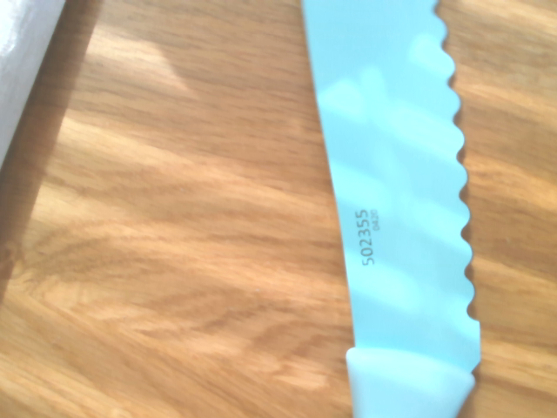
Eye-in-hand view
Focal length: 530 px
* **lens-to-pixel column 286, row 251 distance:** 14.7 cm
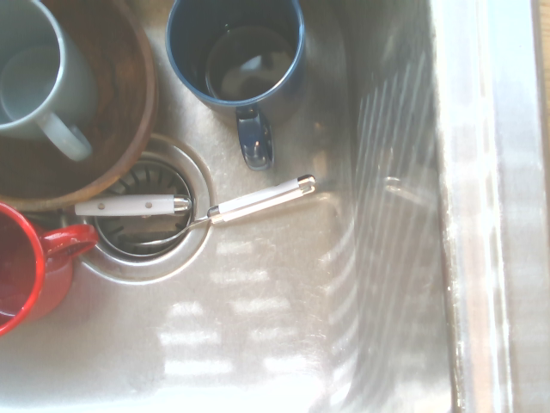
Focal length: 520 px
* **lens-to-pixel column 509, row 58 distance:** 21.4 cm
